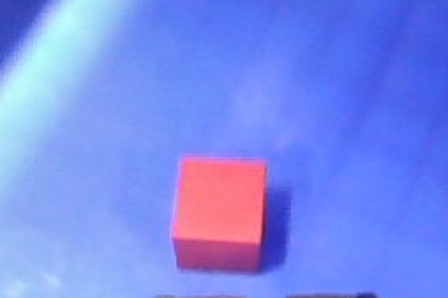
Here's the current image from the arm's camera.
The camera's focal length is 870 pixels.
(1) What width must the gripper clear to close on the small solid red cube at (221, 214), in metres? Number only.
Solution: 0.034
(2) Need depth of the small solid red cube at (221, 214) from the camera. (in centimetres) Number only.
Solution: 34.8
